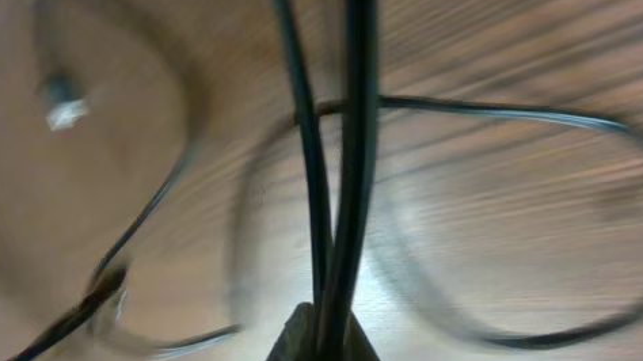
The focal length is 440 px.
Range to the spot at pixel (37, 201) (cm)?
45.4 centimetres

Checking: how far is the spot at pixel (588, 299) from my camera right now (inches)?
6.1 inches

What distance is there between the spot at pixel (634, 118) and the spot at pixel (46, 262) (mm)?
647 millimetres

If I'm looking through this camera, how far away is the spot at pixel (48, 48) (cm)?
26.9 centimetres

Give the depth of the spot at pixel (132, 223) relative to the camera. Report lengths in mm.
346 millimetres

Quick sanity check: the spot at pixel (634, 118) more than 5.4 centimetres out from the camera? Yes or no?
Yes

